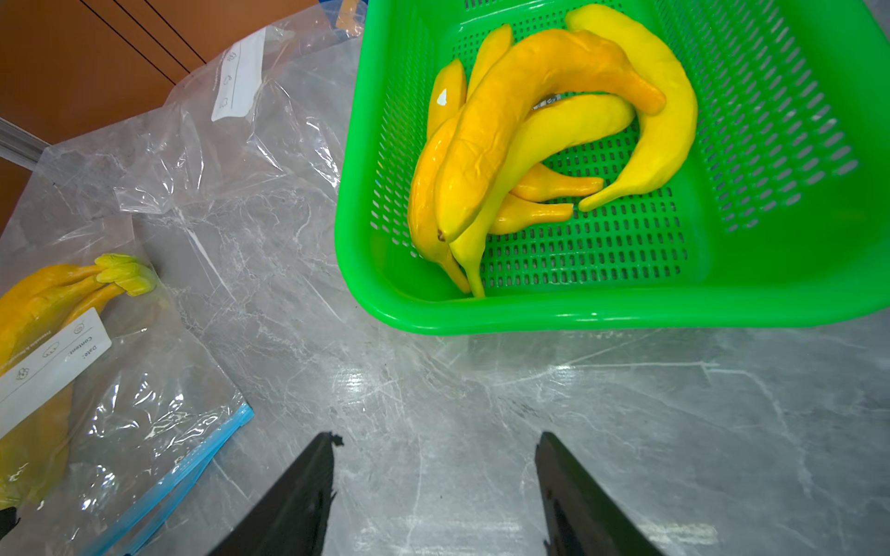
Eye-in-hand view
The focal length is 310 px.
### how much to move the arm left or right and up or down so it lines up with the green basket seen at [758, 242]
184 mm to the right and 22 mm up

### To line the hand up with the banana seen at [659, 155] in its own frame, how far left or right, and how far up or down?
152 mm to the right and 59 mm up

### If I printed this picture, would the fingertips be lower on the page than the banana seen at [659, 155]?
yes

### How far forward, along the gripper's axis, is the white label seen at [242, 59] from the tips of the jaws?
approximately 302 mm

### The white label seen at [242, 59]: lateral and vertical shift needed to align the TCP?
196 mm to the left and 126 mm up

